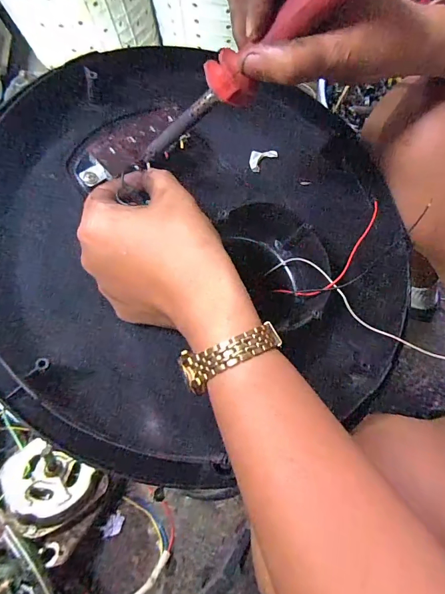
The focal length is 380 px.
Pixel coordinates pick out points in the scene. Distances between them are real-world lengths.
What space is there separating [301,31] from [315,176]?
0.164 meters

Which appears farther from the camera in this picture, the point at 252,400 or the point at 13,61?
the point at 13,61

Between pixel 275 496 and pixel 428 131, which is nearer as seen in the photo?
pixel 275 496

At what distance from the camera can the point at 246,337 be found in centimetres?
18.6

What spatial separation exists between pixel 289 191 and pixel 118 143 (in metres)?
0.152

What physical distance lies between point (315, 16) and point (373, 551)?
23.6 centimetres

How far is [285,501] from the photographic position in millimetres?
166

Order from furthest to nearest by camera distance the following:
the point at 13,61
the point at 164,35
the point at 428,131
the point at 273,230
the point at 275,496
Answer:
the point at 13,61, the point at 164,35, the point at 273,230, the point at 428,131, the point at 275,496

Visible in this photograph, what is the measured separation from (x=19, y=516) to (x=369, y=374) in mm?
491

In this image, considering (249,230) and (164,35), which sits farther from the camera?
(164,35)

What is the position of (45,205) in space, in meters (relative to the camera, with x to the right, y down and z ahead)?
(-0.124, -0.070, 0.277)

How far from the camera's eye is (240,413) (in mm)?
179

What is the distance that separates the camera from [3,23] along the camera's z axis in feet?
2.271

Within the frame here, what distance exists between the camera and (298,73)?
0.578ft

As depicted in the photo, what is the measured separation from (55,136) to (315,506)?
282 mm

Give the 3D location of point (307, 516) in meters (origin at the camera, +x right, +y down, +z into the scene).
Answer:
(0.036, 0.086, 0.162)

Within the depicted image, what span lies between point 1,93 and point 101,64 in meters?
0.558

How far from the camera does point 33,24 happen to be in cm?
59.4

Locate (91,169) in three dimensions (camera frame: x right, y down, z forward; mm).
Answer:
(-93, -96, 274)

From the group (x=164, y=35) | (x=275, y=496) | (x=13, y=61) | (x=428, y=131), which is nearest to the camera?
(x=275, y=496)

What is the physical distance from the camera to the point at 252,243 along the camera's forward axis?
324mm

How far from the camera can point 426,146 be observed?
27.0cm

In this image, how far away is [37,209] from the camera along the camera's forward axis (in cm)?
27.4
